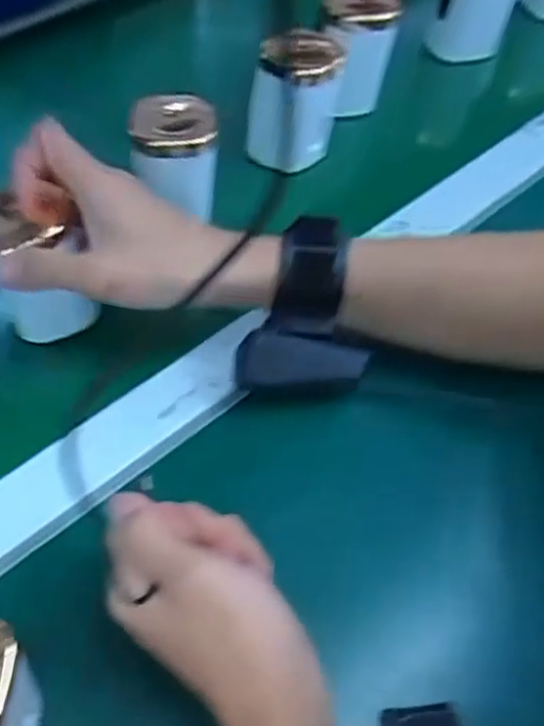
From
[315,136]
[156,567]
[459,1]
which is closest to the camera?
[156,567]

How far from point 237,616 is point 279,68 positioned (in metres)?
0.409

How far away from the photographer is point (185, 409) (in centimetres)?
38.6

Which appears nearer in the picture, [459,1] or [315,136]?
[315,136]

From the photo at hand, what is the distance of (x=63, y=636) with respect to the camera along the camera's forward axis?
31.9 centimetres

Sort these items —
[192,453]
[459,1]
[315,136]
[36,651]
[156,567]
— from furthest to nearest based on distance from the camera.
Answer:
1. [459,1]
2. [315,136]
3. [192,453]
4. [36,651]
5. [156,567]

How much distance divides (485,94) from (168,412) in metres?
0.532

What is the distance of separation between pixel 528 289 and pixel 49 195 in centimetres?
26.3

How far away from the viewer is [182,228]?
1.268ft

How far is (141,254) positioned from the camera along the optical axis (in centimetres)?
36.5

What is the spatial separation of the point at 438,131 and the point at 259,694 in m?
0.652

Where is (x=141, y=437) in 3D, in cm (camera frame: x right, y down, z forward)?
(-7.4, 4.3, 37.2)

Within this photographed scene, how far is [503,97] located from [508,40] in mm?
46

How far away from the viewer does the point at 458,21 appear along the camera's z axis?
0.699 metres

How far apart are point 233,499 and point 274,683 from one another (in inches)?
6.82

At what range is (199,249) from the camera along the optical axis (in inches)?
15.08

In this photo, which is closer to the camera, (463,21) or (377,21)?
(377,21)

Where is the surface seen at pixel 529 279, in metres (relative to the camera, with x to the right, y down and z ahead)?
(0.130, -0.035, 0.408)

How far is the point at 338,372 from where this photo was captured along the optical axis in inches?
15.55

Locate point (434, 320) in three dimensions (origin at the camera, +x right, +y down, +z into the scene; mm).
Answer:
(84, -17, 410)

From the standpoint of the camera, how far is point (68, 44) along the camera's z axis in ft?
2.374

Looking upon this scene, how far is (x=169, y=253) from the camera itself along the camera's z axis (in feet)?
1.220

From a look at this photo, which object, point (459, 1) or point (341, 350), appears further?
point (459, 1)
